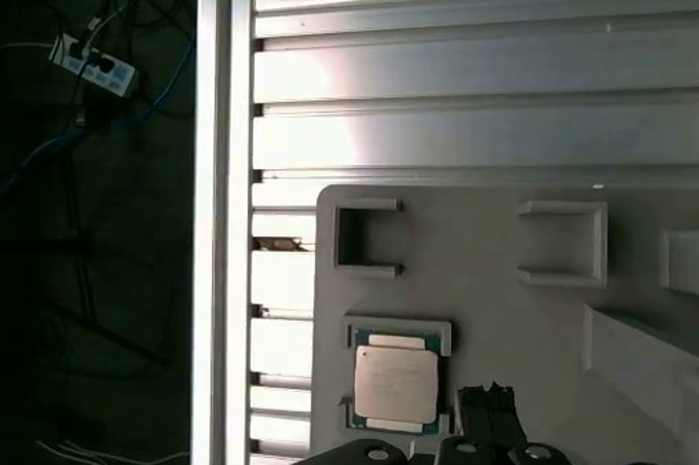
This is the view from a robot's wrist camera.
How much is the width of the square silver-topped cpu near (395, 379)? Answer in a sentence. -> To fit around the square silver-topped cpu near (395, 379), the fingers should spread 4.3 centimeters.
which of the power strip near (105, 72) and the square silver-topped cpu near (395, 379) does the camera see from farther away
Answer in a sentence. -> Of the power strip near (105, 72) and the square silver-topped cpu near (395, 379), the one with the larger depth is the power strip.
